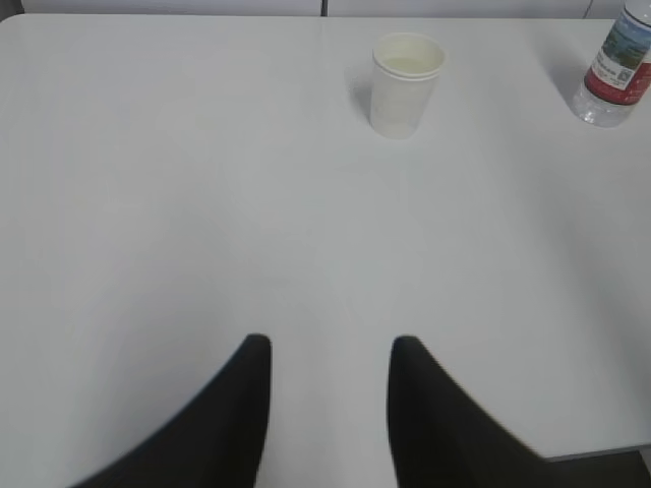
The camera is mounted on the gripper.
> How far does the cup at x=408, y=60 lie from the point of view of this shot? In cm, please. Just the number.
51.7
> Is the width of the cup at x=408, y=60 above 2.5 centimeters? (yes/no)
Yes
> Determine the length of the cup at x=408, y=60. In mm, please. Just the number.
103
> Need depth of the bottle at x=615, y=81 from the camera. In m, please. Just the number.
0.521
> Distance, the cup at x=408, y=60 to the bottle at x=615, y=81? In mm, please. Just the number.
215
